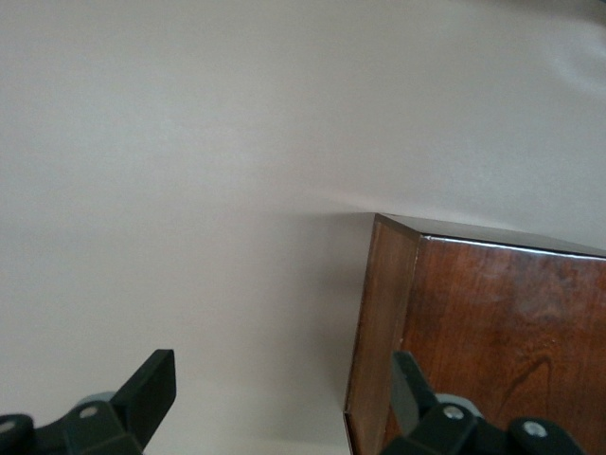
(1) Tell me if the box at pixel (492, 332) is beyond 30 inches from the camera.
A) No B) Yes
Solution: A) No
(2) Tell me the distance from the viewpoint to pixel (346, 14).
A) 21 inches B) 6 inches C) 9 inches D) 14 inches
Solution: A) 21 inches
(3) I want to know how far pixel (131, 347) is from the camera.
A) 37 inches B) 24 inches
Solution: B) 24 inches
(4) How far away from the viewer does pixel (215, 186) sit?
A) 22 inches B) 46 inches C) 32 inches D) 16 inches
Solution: A) 22 inches
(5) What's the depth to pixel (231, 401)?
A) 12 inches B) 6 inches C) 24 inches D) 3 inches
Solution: C) 24 inches
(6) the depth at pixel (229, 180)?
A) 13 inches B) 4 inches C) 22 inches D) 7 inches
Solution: C) 22 inches
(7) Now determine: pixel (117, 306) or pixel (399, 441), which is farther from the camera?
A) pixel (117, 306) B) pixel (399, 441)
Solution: A) pixel (117, 306)
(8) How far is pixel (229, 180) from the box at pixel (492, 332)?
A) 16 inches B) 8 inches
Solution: A) 16 inches
